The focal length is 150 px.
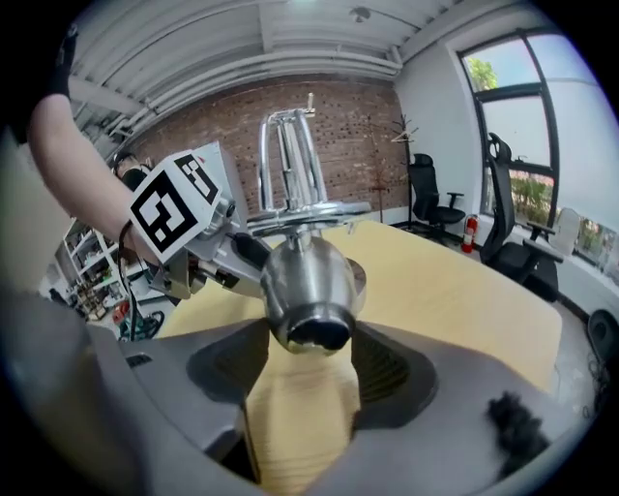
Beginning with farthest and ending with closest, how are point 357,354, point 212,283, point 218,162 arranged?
point 218,162, point 212,283, point 357,354

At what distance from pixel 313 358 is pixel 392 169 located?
8.733 ft

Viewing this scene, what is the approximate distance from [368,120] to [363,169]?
712 millimetres

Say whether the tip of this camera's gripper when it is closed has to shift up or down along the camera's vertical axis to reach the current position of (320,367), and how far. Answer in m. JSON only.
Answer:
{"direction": "down", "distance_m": 0.071}

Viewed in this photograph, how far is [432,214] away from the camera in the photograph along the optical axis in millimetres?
1418

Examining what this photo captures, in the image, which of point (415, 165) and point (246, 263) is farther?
point (415, 165)

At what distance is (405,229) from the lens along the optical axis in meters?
2.228

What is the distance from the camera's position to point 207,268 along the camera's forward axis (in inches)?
5.00

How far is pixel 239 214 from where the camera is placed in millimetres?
1383

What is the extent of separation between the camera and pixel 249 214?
181.8cm

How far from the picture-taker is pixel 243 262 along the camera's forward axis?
139 millimetres

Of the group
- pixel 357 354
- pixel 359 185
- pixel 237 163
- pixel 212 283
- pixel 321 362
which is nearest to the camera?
pixel 357 354

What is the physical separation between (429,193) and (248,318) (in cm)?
185.3

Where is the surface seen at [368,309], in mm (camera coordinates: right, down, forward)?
(78, 85, 188)

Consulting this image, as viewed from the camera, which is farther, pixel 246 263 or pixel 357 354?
pixel 246 263

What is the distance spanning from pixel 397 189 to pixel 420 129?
40.74 inches

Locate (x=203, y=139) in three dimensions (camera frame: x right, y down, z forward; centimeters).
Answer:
(-145.2, -146.5, 140.3)

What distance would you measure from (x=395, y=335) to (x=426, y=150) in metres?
2.683

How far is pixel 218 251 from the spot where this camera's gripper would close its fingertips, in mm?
102

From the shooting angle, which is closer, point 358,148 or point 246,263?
point 246,263

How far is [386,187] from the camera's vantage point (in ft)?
6.907

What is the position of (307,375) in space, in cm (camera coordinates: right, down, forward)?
(-0.5, 13.0, 12.2)

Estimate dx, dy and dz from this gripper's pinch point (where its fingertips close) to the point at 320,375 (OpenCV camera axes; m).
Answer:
(0.015, 0.075, 0.013)

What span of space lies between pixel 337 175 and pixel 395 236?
1.827 meters

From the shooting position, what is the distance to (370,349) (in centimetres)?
7.5

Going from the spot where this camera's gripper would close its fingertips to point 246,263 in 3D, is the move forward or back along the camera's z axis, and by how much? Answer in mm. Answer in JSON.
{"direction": "forward", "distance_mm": 34}

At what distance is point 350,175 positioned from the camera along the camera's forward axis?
195.1cm
